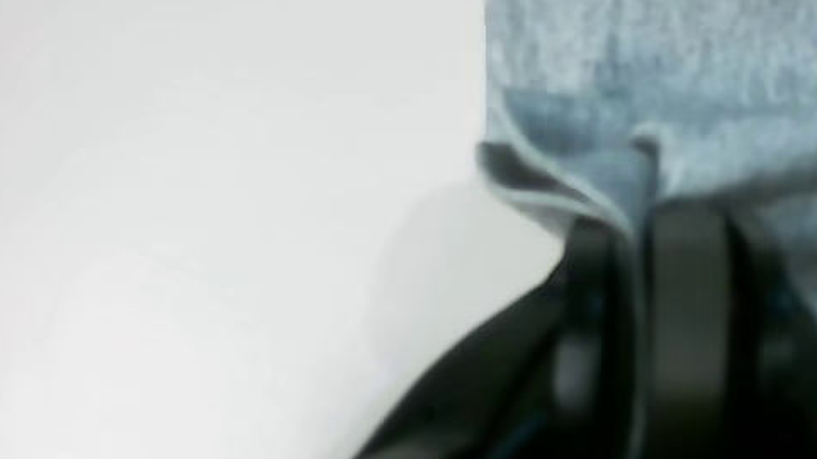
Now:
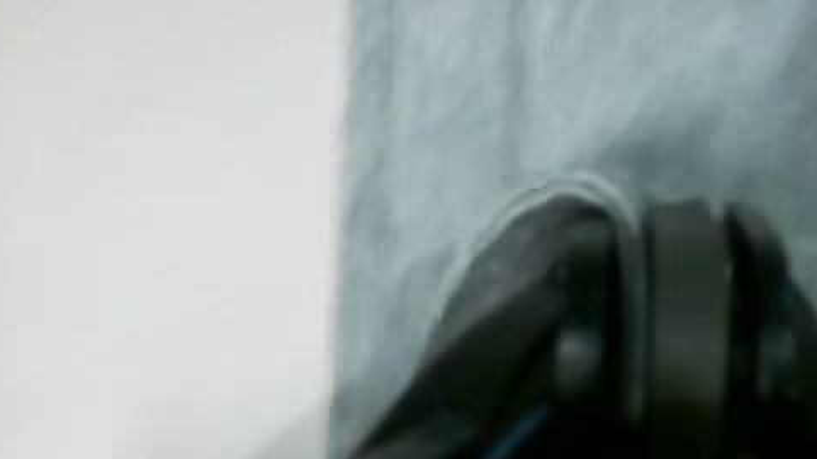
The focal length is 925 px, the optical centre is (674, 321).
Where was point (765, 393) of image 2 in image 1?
on the gripper
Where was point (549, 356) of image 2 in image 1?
on the gripper
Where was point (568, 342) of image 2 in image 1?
on the gripper
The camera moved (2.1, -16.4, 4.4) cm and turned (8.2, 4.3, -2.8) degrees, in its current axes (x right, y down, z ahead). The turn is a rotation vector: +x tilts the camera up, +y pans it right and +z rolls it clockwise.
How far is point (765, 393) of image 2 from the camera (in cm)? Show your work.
Match in image 1: it moves with the camera, so can't triangulate
Depth ≈ 9.5 cm
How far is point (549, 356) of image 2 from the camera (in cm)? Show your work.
Match in image 1: it moves with the camera, so can't triangulate
Depth ≈ 9.7 cm
